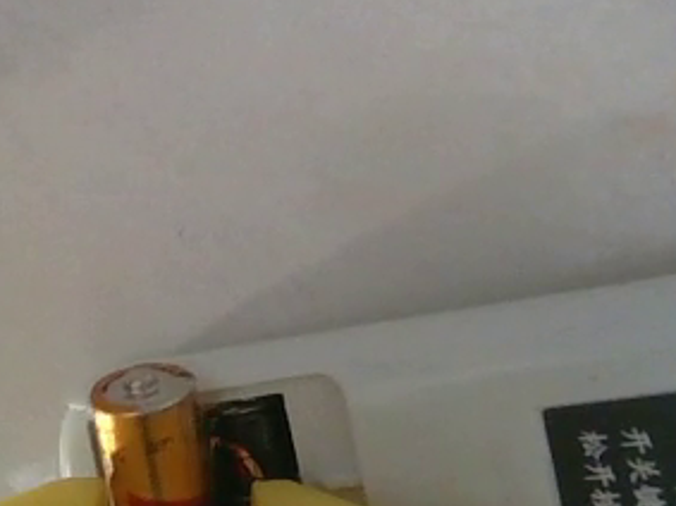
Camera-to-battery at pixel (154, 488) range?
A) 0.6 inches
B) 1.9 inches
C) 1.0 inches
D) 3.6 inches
D) 3.6 inches
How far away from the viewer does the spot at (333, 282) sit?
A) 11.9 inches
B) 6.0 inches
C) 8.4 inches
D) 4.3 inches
D) 4.3 inches
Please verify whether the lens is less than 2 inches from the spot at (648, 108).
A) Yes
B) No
B) No
